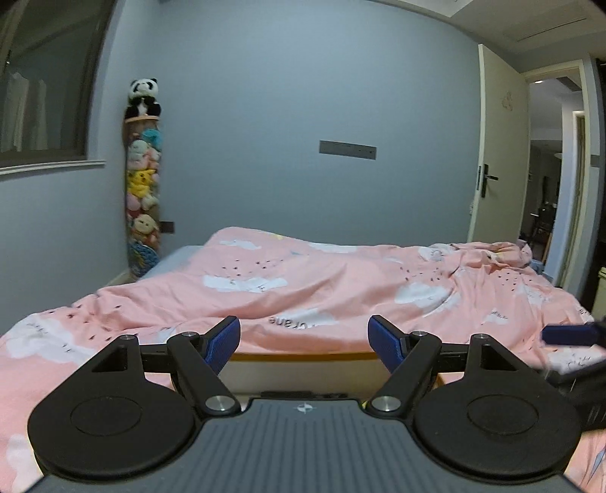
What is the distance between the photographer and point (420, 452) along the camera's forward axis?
0.04m

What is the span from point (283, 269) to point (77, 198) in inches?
54.24

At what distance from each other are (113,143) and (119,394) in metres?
2.10

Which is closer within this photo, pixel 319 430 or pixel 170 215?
pixel 319 430

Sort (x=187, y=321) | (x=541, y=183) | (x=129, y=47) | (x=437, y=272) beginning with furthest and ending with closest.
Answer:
1. (x=541, y=183)
2. (x=129, y=47)
3. (x=437, y=272)
4. (x=187, y=321)

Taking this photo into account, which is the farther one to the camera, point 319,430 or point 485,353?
point 485,353

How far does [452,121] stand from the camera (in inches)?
73.25

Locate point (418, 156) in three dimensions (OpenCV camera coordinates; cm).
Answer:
(86.7, -73.9, 193.5)

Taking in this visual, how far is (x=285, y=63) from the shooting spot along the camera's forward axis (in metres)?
1.71

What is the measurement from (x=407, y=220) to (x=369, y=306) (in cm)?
160.6

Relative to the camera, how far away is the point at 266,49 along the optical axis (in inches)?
65.62

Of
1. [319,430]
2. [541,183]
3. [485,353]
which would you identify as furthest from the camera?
[541,183]

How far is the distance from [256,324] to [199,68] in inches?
79.29

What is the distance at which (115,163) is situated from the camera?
5.188 ft

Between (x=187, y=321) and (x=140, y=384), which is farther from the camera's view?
(x=187, y=321)

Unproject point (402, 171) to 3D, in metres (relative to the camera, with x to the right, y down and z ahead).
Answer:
(0.731, -0.616, 1.970)

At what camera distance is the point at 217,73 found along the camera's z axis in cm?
169.1

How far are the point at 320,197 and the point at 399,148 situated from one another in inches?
28.01

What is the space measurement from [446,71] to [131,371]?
101.43 inches

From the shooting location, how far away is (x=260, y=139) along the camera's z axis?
1.88 meters

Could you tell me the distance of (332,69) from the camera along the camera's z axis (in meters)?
1.75

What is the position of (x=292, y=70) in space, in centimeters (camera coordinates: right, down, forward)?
(-8.6, -132.5, 173.4)

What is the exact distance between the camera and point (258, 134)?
73.36 inches
